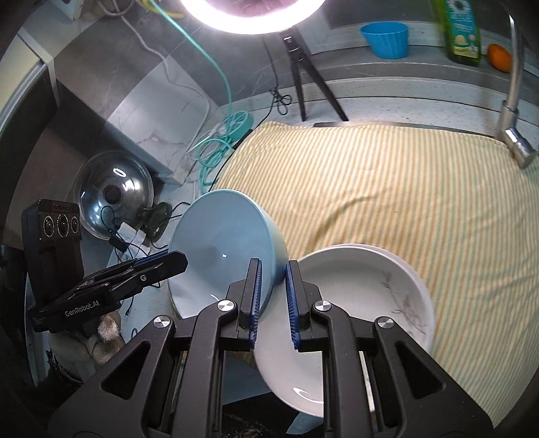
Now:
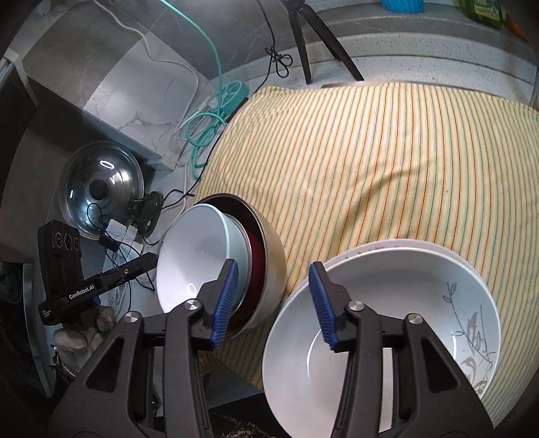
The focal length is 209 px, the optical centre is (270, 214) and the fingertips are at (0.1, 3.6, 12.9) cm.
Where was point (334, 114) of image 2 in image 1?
[318, 151]
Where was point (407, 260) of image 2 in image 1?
[353, 255]
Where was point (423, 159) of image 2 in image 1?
[381, 187]
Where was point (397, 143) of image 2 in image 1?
[363, 175]
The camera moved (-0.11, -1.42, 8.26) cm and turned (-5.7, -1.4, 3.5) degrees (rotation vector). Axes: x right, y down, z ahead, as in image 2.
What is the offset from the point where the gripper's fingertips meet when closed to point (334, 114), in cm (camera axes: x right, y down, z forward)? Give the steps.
Match in image 1: (318, 151)
Lens distortion: too large to triangulate
Estimated depth ~ 24.8 cm
Right of the camera ~ 8.4 cm
Down from the camera ~ -13.3 cm
Offset = (right, down, depth) - fingertips = (8.4, -13.3, 24.8) - (0.1, 3.6, 12.9) = (8.3, -16.9, 11.9) cm
Would closing now pinch that exact spot? no
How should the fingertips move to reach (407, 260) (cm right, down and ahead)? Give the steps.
Match in image 1: (353, 255)
Lens distortion: too large to triangulate
Estimated depth ~ 11.5 cm
Right of the camera ~ 9.1 cm
Down from the camera ~ 3.1 cm
Offset = (right, down, depth) - fingertips = (9.1, 3.1, 11.5) - (0.1, 3.6, 12.9) = (9.0, -0.5, -1.4) cm
Would closing now pinch that exact spot? no
